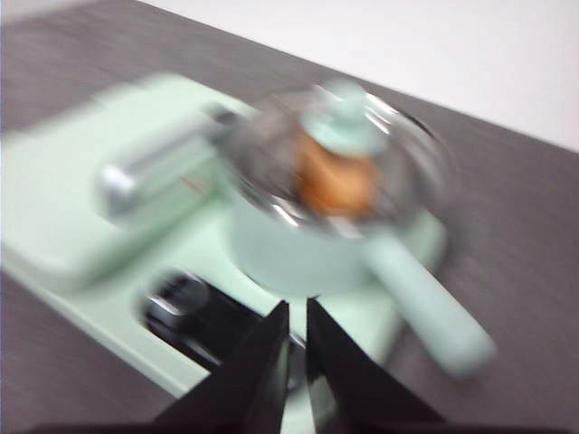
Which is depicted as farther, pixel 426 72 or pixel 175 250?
pixel 426 72

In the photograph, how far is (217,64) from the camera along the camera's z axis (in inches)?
27.14

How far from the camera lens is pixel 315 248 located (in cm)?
25.0

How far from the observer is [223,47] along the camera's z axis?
0.742 m

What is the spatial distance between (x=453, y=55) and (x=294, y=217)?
0.494m

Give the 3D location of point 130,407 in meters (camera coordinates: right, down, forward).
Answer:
(-0.117, 0.135, 0.288)

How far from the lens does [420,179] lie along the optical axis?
29.4 cm

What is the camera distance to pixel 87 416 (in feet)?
0.922

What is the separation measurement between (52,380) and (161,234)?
0.129 meters

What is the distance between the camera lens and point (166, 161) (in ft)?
0.976

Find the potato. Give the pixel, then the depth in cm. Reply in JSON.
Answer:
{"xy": [336, 183], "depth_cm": 28.8}

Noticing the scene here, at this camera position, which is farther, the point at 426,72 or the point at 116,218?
the point at 426,72

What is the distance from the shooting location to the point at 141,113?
0.401 meters

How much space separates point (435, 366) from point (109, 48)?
695 mm

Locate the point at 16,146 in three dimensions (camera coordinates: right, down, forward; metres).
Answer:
(-0.239, -0.059, 0.349)

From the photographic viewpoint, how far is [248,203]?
10.10 inches

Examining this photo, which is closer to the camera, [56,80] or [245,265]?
[245,265]

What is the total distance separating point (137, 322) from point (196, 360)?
0.051 meters
